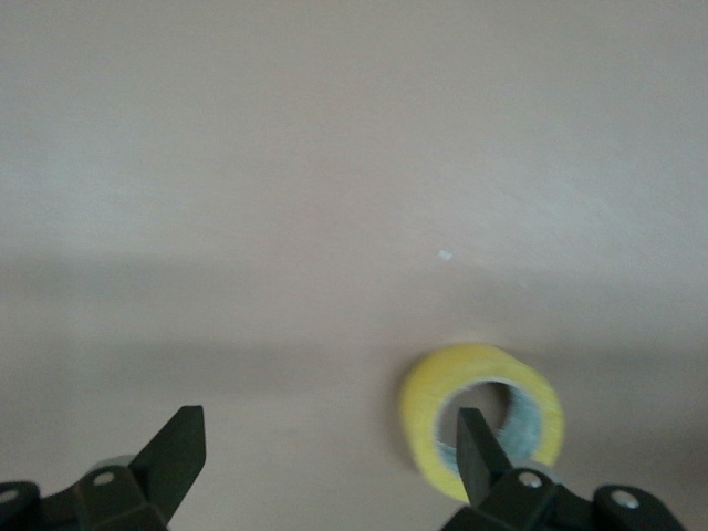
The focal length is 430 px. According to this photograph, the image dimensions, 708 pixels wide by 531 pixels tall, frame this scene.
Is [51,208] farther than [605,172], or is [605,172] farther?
[605,172]

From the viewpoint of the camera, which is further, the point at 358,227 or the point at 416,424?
the point at 358,227

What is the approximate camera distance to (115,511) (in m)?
0.09

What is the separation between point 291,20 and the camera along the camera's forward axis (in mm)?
322

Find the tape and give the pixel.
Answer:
(444, 405)

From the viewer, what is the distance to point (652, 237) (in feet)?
1.14

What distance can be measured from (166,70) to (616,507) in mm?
363

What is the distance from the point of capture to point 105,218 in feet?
1.06

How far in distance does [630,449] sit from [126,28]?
20.61 inches

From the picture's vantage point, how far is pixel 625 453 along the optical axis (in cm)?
36.0

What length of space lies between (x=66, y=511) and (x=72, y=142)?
30.5 cm

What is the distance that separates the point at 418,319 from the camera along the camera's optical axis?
34.2 centimetres

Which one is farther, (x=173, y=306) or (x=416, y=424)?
(x=173, y=306)

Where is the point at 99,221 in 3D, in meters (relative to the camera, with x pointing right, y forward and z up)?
(-0.197, 0.324, 0.037)

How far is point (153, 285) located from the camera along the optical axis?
32.9cm

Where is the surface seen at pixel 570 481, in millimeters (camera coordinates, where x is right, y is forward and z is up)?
(180, 359, -179)

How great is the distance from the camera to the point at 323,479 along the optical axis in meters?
0.35
